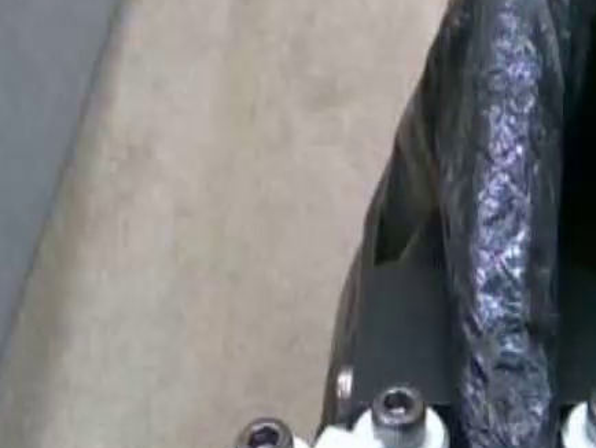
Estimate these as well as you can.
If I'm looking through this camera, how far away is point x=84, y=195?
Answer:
65.6 centimetres
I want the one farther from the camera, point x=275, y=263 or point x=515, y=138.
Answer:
point x=275, y=263
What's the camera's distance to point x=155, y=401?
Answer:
54.4 centimetres
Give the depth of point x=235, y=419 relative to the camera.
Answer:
51.7 centimetres
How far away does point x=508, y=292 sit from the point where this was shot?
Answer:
9.6 centimetres
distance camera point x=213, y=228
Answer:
60.0 centimetres
